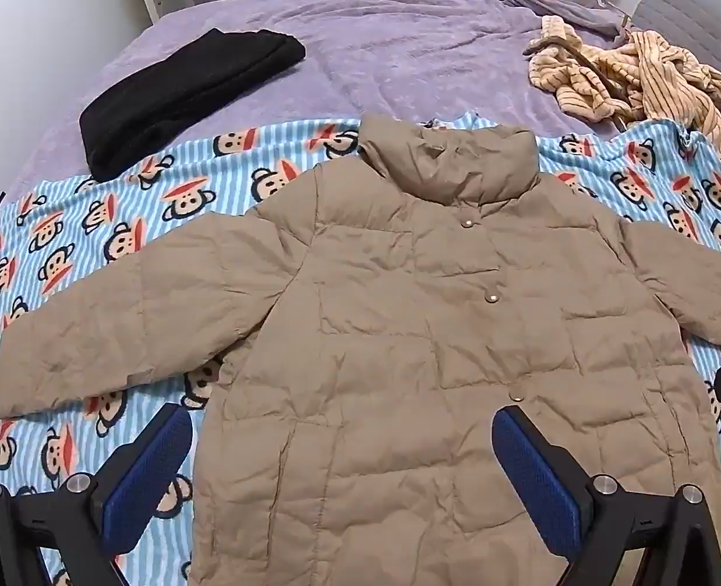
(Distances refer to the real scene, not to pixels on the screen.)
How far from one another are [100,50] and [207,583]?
7.387ft

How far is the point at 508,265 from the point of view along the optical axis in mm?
369

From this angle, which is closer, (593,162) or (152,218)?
(152,218)

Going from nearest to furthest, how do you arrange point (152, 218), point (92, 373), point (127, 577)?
point (127, 577)
point (92, 373)
point (152, 218)

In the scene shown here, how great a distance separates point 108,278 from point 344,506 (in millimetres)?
353

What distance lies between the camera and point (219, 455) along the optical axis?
258mm

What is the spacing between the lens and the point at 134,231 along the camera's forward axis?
1.328ft

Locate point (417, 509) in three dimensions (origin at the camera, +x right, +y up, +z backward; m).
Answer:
(0.045, -0.163, -0.235)

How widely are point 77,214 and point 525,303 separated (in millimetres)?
639

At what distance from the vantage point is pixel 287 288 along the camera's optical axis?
337mm

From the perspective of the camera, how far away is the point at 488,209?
408mm

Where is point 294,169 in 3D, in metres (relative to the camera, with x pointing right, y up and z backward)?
(-0.086, 0.165, -0.455)

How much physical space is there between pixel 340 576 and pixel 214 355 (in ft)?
0.725

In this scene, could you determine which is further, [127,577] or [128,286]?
[128,286]

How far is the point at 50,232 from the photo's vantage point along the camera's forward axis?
41.7cm

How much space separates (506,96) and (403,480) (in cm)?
68.0

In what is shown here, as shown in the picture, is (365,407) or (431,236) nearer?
(365,407)

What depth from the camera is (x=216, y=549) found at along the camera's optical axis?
0.721 feet

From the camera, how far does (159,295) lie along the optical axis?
33.0 centimetres

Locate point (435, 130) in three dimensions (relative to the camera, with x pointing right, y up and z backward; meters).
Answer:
(0.103, 0.220, -0.446)

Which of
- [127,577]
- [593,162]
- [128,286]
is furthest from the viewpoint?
[593,162]

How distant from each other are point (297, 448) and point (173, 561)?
0.175 meters

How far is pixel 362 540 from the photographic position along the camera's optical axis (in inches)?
8.89
